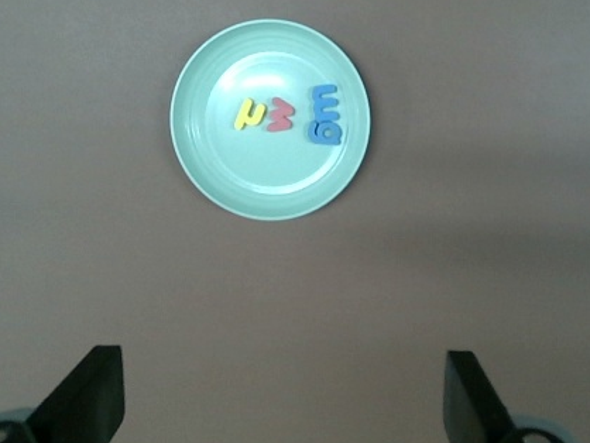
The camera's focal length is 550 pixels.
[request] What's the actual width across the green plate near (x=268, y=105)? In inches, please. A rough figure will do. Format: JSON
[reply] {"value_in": 8}
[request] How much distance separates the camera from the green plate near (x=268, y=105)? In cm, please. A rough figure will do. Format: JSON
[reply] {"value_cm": 56}
